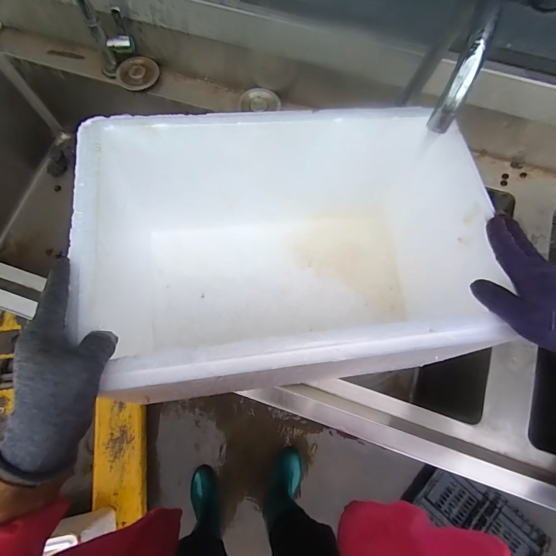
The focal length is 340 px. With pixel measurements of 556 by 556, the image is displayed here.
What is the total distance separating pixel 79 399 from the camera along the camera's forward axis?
0.23m

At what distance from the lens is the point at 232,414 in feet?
3.85

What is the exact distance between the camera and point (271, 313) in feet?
1.73

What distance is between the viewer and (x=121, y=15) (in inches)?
24.47

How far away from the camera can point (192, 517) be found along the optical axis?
3.420ft

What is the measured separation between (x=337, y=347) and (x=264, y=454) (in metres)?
0.99

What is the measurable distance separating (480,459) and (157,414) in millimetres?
1043

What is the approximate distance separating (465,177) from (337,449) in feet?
3.40

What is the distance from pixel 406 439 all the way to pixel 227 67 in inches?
28.77

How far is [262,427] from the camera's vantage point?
1152 millimetres

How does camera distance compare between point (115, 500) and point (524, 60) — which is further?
point (115, 500)

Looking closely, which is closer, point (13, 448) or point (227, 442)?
point (13, 448)

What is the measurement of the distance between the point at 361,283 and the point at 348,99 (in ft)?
1.25

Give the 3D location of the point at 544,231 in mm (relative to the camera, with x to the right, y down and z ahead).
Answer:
(452, -77, 593)

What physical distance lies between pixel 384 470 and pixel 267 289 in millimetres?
949

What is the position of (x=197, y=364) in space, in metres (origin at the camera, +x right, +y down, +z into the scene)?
(-0.068, 0.074, 0.277)

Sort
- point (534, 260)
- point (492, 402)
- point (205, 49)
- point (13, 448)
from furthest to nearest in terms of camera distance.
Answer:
point (205, 49) → point (492, 402) → point (534, 260) → point (13, 448)

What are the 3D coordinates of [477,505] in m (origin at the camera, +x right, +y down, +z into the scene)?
(0.653, 0.750, 1.095)

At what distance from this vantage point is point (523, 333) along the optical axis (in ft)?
1.00

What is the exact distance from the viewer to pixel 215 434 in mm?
1149

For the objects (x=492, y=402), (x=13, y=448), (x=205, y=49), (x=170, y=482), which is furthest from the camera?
(x=170, y=482)

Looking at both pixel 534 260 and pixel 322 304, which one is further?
pixel 322 304

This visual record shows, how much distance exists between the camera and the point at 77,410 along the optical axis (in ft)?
0.76
